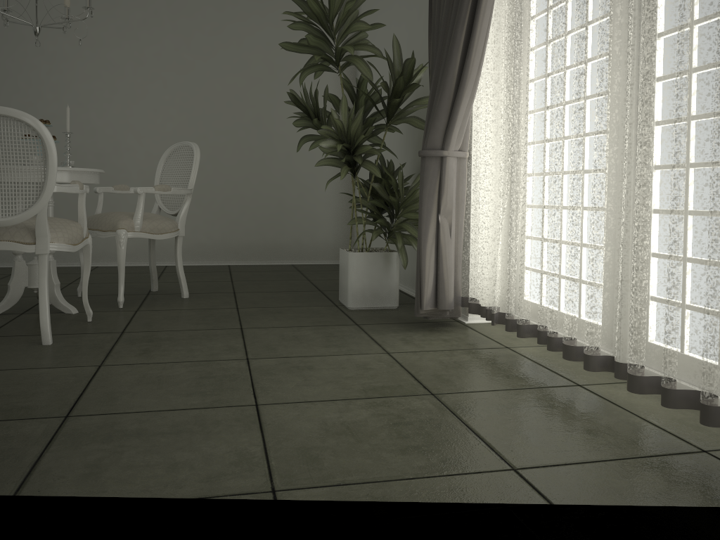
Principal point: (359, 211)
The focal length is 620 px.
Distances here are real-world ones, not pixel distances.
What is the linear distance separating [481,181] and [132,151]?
3902mm

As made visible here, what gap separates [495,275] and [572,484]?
1554 mm

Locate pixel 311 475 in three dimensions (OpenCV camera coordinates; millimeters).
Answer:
(-120, 660, 1549)

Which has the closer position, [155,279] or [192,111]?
[155,279]

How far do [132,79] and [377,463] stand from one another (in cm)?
514

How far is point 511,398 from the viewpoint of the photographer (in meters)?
2.17

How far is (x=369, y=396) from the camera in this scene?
7.10 ft

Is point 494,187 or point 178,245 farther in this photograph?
point 178,245

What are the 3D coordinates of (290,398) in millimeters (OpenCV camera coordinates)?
(-238, 643, 2135)

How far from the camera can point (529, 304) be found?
2.68 metres

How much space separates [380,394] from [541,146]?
1.25 meters

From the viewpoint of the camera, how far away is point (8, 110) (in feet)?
8.67

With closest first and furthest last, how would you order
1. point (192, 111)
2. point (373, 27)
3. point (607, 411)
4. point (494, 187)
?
point (607, 411)
point (494, 187)
point (373, 27)
point (192, 111)

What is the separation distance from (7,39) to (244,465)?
542 centimetres

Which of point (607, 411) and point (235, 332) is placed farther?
point (235, 332)

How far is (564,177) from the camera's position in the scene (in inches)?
95.0

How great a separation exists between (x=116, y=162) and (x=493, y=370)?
452 centimetres

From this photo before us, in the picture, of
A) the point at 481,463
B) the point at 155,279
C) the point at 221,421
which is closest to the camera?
the point at 481,463

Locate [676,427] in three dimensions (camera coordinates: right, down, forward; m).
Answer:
(0.98, 0.67, 1.92)

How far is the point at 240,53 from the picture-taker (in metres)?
6.09

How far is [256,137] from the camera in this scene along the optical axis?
6146 millimetres

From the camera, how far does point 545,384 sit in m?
2.33

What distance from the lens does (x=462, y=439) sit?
1.79 m
